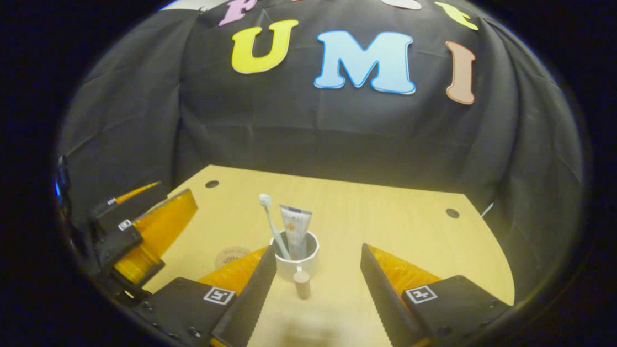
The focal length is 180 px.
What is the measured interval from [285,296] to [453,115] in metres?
0.725

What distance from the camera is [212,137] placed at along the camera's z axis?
73.8 cm

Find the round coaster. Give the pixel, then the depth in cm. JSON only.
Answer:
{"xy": [231, 255], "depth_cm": 27.7}

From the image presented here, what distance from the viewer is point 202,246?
0.947 feet

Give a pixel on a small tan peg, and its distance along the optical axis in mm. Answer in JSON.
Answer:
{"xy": [301, 283], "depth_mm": 158}

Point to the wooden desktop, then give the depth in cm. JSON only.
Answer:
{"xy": [386, 224], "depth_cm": 35.6}

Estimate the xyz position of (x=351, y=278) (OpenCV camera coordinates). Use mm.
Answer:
(66, 193, 233)

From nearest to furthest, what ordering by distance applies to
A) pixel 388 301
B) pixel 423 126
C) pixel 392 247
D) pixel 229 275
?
pixel 388 301 < pixel 229 275 < pixel 392 247 < pixel 423 126

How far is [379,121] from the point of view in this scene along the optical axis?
524mm

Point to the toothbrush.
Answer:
[273, 224]

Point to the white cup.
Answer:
(296,259)

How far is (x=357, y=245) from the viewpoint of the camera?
306 millimetres

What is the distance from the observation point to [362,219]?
1.249ft

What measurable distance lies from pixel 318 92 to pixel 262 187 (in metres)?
0.404

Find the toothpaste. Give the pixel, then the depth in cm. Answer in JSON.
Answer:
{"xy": [296, 229], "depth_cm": 21.6}

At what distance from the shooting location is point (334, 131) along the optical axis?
0.588 m

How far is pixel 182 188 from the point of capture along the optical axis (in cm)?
50.3

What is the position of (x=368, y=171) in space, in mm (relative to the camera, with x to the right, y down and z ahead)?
(214, -10, 610)

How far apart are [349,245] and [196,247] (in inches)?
12.37

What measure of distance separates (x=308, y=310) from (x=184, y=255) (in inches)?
10.51

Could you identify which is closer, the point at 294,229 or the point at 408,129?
the point at 294,229

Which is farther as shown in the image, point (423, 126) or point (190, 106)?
point (190, 106)

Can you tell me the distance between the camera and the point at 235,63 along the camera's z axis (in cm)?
57.2
